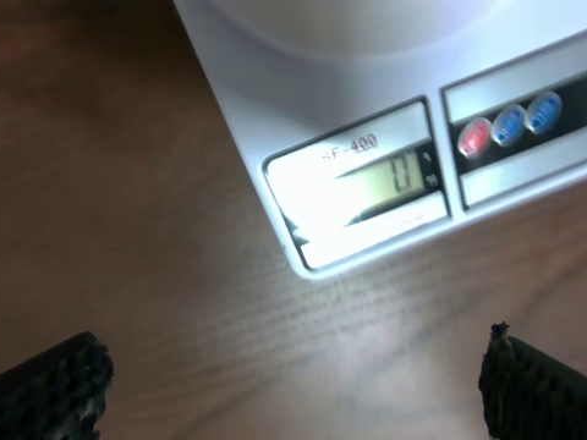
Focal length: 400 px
**Question:** Does a 34 millimeters opening suffice to grasp the blue button seen at <510, 121> across its width? Reply YES or NO.
**Answer:** YES

**Question:** I'm wondering how far the blue button seen at <510, 121> is from the scale seen at <421, 110>. Answer in mm.
**Answer:** 39 millimeters

**Question:** Work out how far the blue button seen at <510, 121> is from the camera's viewpoint. Answer in mm.
**Answer:** 160 millimeters

**Question:** distance camera the scale seen at <421, 110>
Answer in mm.
**Answer:** 154 millimeters

